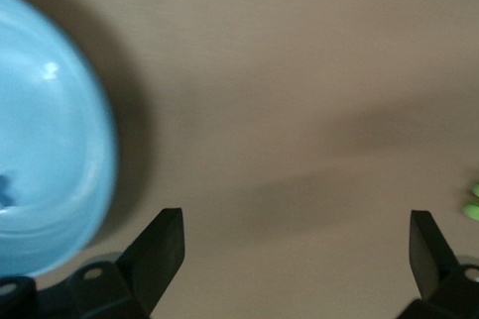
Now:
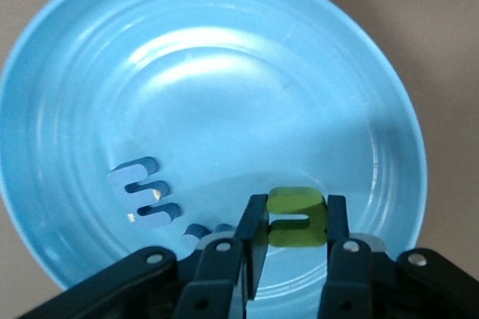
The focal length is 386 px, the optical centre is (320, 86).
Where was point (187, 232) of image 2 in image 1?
out of view
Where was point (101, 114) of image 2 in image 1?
out of view
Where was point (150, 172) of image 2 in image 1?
out of view
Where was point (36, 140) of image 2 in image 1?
out of view
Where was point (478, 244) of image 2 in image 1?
[198, 197]
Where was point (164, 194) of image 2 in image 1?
out of view
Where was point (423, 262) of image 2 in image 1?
on the gripper
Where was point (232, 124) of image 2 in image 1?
out of view
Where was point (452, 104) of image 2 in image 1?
[158, 82]
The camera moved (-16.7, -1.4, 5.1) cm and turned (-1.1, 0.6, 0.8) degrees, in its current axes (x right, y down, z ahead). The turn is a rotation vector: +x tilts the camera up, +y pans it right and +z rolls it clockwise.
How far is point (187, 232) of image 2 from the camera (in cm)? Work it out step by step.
Same point in image 1: out of view, so can't triangulate
Depth by eye ≈ 20.0 cm
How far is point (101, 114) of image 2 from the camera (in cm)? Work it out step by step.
Same point in image 1: out of view, so can't triangulate
Depth by eye ≈ 19.1 cm
